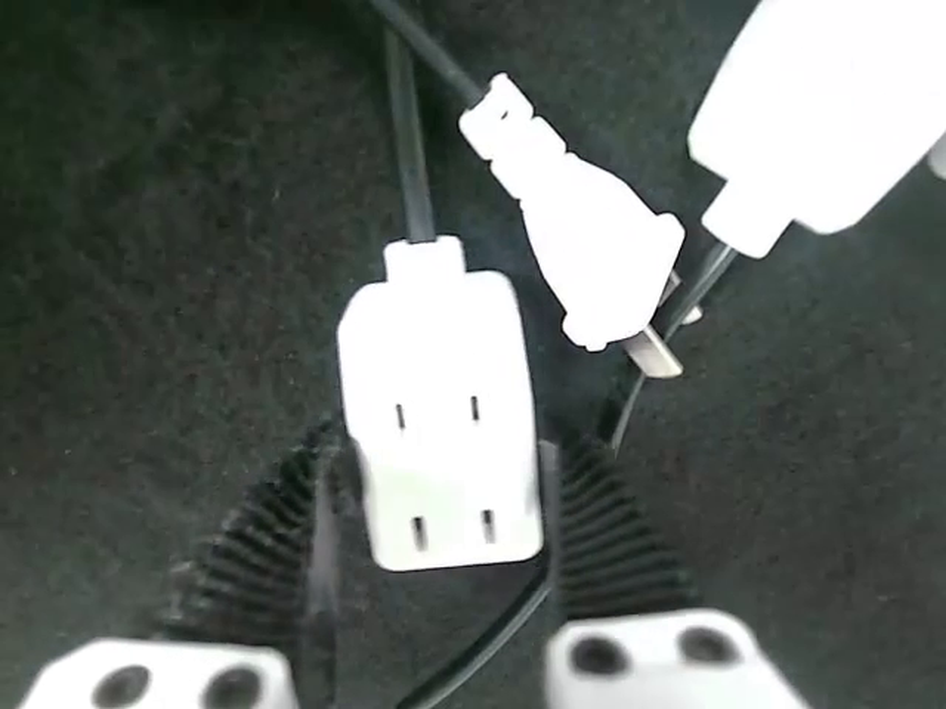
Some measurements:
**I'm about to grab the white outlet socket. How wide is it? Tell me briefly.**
I'd put it at 1.1 in.

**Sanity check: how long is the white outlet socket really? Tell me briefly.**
Probably 2.1 in.

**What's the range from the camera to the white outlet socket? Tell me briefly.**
Looks like 4.1 in.

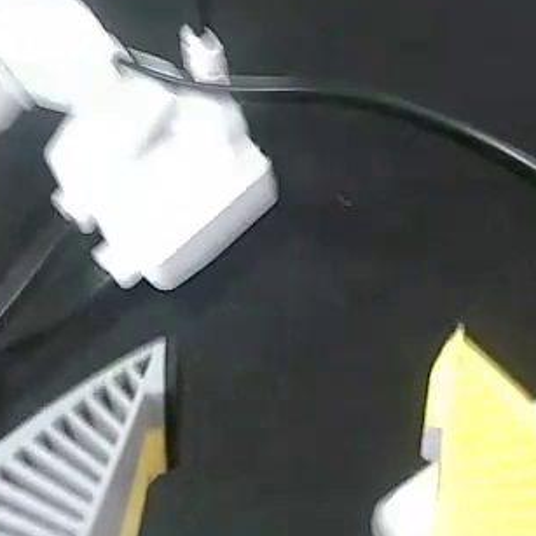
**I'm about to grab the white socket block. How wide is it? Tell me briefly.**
I'd put it at 2.4 in.

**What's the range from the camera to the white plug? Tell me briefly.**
Looks like 9.6 in.

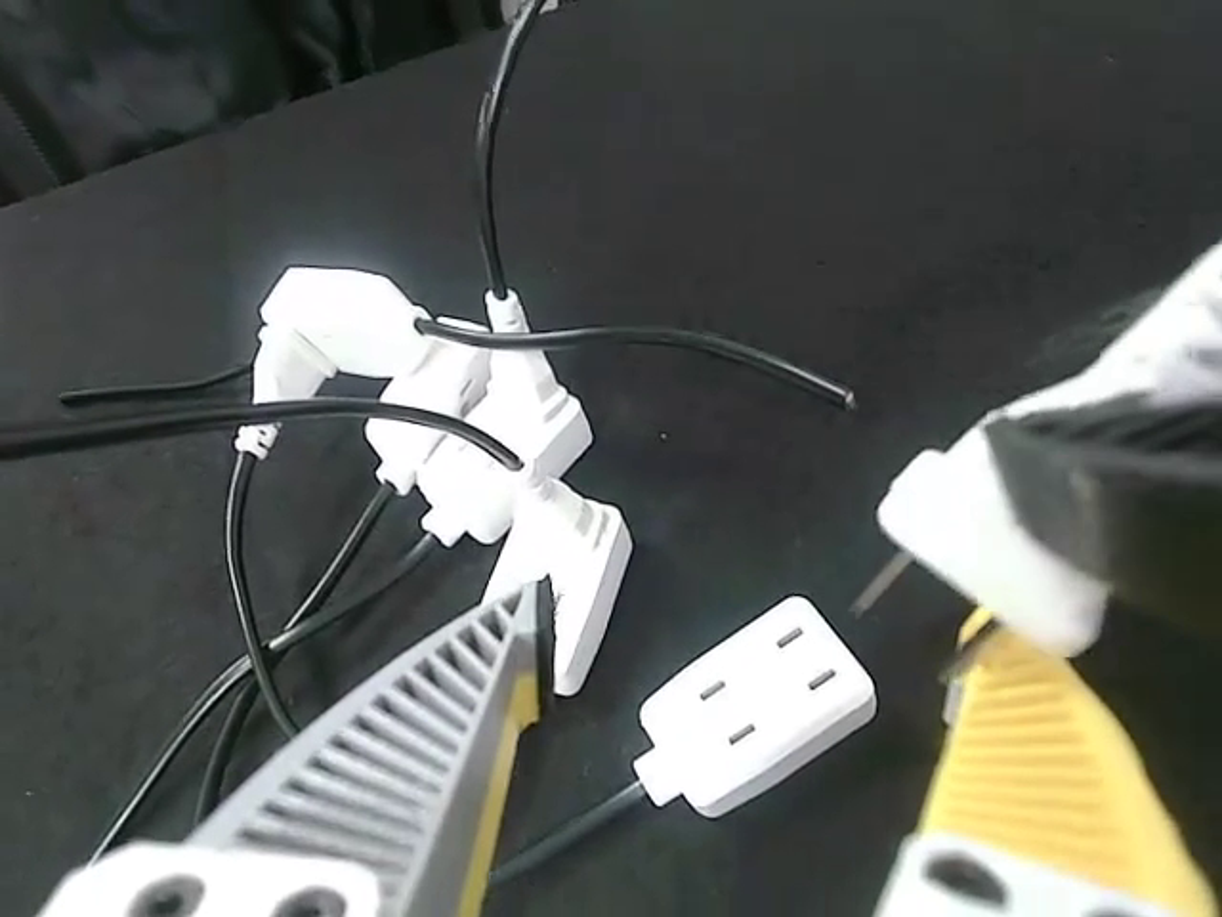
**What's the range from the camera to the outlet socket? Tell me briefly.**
Looks like 7.9 in.

